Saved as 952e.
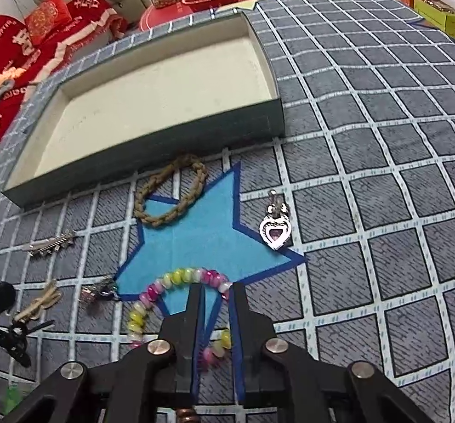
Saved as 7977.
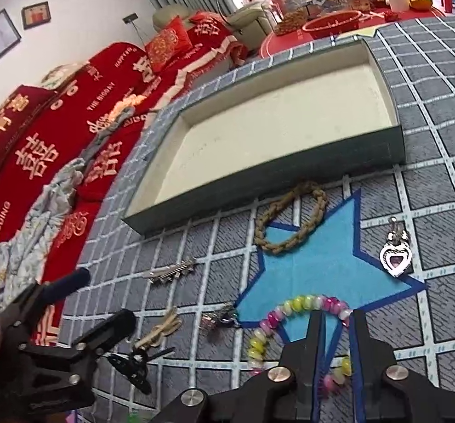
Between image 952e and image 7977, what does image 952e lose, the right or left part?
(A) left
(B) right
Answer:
A
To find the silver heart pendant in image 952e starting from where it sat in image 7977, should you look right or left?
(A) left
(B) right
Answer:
A
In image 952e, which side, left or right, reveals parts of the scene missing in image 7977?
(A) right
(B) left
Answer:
A
